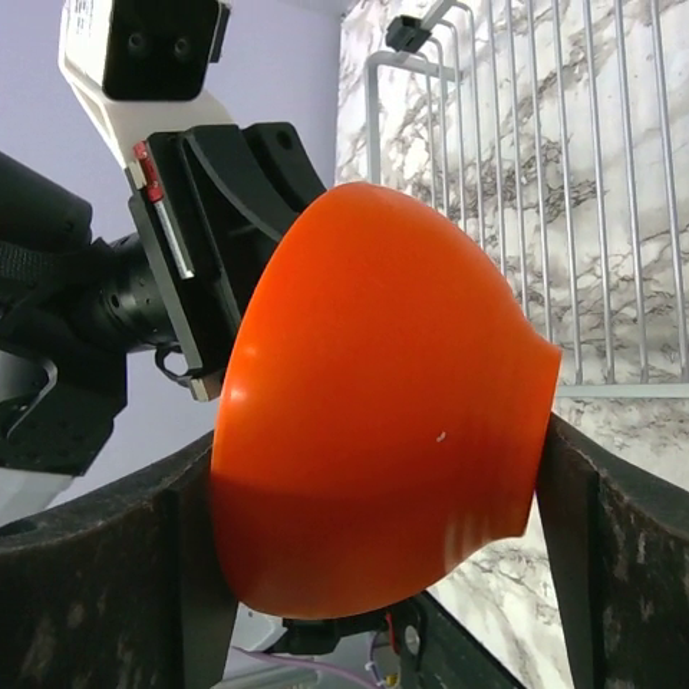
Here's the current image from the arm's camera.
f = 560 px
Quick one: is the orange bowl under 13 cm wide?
yes
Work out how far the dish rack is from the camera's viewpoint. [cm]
About 33.9 cm from the camera.
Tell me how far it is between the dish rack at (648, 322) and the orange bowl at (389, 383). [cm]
Roughly 27.4 cm.
